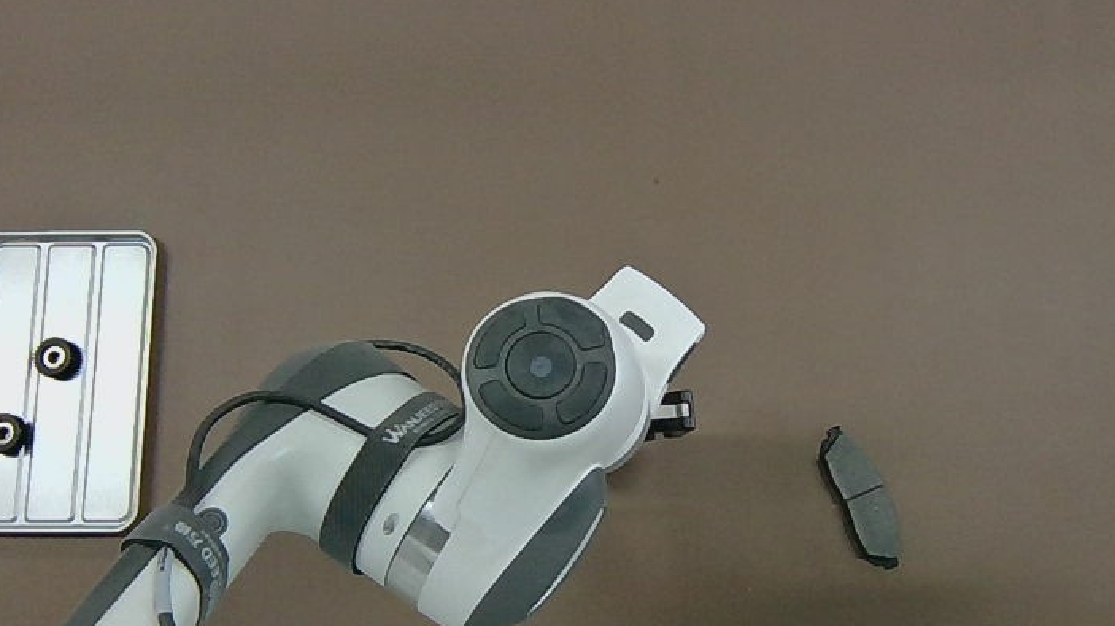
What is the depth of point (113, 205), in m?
0.894
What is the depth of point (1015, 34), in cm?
92.7
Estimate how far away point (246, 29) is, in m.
0.921
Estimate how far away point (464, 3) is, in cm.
92.7
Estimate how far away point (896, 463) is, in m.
0.876
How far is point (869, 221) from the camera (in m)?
0.898
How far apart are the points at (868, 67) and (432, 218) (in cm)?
38.8
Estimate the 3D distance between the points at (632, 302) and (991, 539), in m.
0.393
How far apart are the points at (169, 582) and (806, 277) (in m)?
0.570
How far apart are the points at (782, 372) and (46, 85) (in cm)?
66.0
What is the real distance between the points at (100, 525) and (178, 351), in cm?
14.7
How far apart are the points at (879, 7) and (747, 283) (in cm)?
26.8
